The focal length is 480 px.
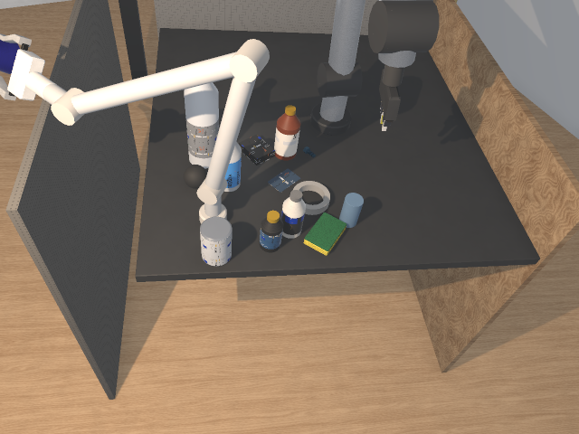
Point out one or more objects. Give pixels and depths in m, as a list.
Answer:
- card (284, 180): 1.383 m
- can (215, 240): 1.090 m
- sponge (325, 233): 1.242 m

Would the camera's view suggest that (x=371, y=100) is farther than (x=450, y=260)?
Yes

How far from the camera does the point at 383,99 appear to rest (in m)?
1.11

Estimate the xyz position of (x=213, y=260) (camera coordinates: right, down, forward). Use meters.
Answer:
(-0.185, 0.106, 1.150)

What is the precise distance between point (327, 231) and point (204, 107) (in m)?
0.45

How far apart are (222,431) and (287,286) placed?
646 mm

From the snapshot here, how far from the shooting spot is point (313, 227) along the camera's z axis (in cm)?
125.1

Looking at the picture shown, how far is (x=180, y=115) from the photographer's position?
1.52 meters

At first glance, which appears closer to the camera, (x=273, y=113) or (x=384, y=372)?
(x=273, y=113)

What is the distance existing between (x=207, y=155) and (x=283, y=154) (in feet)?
0.74

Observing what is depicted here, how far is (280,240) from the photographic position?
1.19 meters

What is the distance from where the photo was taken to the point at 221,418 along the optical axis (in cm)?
169.5

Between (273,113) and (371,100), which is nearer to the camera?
(273,113)

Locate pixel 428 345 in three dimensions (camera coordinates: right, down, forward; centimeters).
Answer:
(57.1, 53.0, 196.0)

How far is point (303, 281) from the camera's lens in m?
2.10

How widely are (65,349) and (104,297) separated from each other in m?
0.39

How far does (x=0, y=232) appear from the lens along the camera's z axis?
2093mm

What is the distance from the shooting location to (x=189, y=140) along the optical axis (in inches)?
51.98
